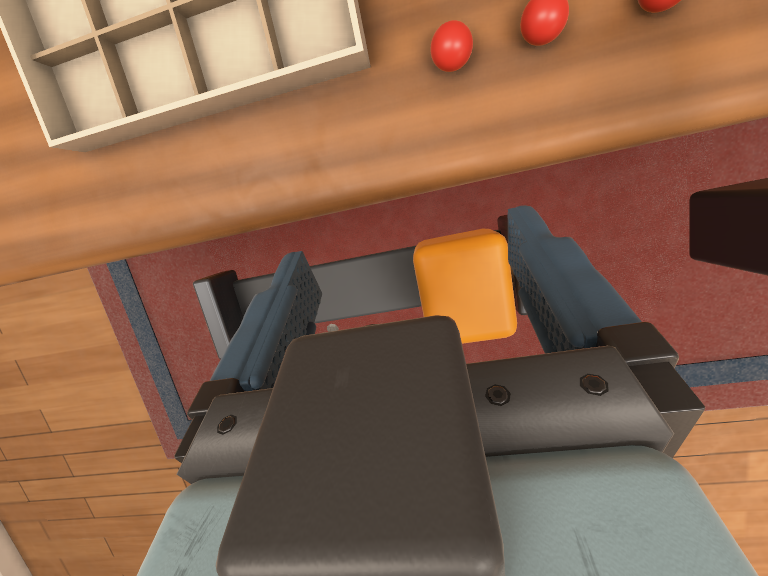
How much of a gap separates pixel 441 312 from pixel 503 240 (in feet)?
0.18

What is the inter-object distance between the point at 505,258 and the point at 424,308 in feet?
0.18

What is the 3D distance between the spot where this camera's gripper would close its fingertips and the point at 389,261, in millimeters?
106

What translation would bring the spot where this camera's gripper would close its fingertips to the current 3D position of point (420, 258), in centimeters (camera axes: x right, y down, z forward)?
(1.1, -0.1, 3.2)

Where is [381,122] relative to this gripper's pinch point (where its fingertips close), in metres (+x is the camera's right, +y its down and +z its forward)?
(-0.012, -0.111, 0.092)

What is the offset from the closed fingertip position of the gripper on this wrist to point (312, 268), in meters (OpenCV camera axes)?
(-0.070, -0.001, 0.116)

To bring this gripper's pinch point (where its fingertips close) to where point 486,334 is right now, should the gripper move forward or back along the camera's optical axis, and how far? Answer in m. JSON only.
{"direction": "forward", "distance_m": 0.038}

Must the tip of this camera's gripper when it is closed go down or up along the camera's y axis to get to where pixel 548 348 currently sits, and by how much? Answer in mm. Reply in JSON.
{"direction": "down", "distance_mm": 36}

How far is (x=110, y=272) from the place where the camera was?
3.889 feet

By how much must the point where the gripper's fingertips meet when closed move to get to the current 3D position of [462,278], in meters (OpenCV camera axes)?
(0.035, 0.010, 0.031)

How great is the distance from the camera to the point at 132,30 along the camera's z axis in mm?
245

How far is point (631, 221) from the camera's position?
929 mm

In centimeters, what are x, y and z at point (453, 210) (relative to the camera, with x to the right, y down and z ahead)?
(21.0, -23.4, 98.4)

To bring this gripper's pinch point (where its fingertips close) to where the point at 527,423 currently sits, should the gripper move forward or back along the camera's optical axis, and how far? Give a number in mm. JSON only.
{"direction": "back", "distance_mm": 97}

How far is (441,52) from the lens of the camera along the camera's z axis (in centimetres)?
21.2

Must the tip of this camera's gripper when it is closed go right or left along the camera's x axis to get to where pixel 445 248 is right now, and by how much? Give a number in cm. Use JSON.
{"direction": "right", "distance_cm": 2.5}

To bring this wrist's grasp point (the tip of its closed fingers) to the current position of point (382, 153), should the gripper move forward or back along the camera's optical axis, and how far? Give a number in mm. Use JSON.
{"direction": "forward", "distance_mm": 97}

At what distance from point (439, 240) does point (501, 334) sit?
0.222 ft

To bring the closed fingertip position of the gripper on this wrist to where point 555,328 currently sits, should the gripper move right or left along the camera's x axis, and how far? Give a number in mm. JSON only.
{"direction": "right", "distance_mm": 44}

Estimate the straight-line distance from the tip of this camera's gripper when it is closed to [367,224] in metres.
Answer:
0.89
